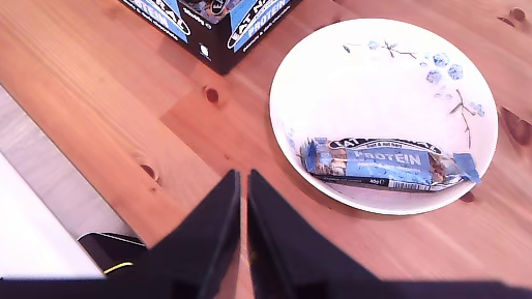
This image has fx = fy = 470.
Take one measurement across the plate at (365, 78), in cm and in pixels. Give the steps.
Actual span: about 19.4 cm
Edge pixels: (273, 79), (493, 153)
Span in pixels = sqrt((493 - 273)^2 + (153 - 79)^2) = 232 px
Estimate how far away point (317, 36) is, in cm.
46.2
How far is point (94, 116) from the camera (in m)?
0.471
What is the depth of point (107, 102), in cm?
47.8
